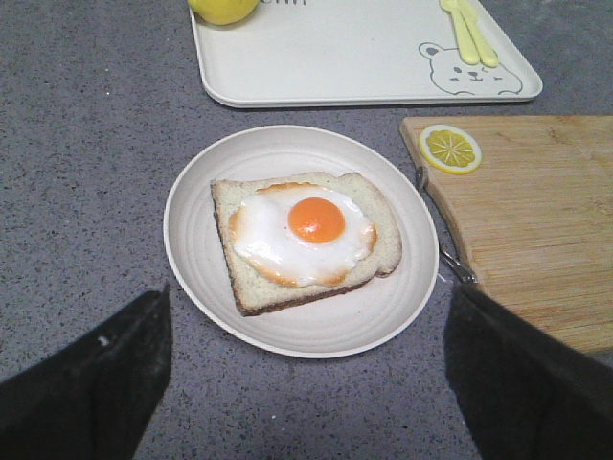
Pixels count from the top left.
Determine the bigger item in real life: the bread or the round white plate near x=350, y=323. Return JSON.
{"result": "round white plate"}

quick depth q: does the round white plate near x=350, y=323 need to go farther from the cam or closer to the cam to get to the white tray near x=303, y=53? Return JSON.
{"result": "farther"}

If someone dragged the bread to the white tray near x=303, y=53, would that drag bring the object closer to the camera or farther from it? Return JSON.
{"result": "farther"}

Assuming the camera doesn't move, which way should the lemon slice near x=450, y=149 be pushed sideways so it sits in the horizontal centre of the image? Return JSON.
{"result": "left"}

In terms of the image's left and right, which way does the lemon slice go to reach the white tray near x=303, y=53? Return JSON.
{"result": "left"}

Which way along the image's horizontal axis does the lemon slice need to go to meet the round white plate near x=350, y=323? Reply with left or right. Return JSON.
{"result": "left"}

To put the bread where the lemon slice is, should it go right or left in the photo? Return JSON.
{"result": "right"}

